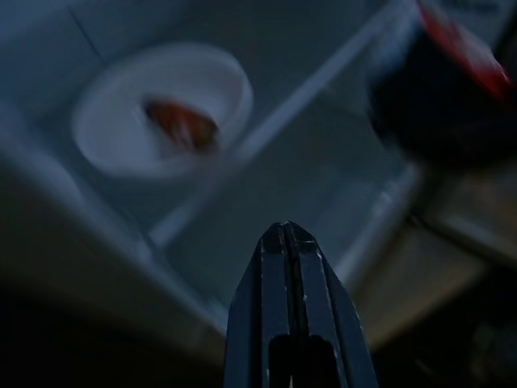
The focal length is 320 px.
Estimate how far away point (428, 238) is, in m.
0.86
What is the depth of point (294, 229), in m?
0.09
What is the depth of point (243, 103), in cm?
28.1
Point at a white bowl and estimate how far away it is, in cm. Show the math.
Pixel: (117, 125)
Edge pixels: (82, 154), (244, 73)
Apparent span = √((244 − 82)² + (154 − 73)²) = 181 px
Actual span ≈ 15.1 cm
Distance from the camera = focal length × actual span / apparent span = 320 × 15.1 / 181 = 26.7 cm
